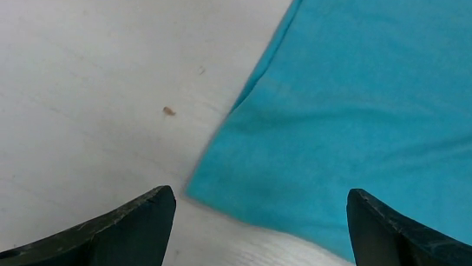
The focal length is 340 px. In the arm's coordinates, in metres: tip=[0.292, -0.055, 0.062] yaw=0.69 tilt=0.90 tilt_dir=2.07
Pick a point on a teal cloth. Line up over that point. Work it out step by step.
Teal cloth: pixel (402, 83)
Where the gripper would land: (243, 186)
Offset right in the image: about 0.099 m
Offset up in the image: about 0.062 m
Image right, in the arm's axes = (cos(yaw), sin(yaw)) = (cos(0.69), sin(0.69)) = (0.771, 0.637)
Image up, in the arm's axes = (-sin(yaw), cos(yaw)) = (-0.637, 0.771)
Move = offset right * image right + offset up * image up = 0.099 * (0.771, 0.637) + 0.062 * (-0.637, 0.771) = (0.037, 0.111) m
Target = tip + move = (0.292, -0.055) + (0.037, 0.111) = (0.329, 0.056) m
Length of the move = sqrt(0.037^2 + 0.111^2) = 0.117 m
Lined up before the move (within 0.02 m)? 0.117 >= 0.02, so no
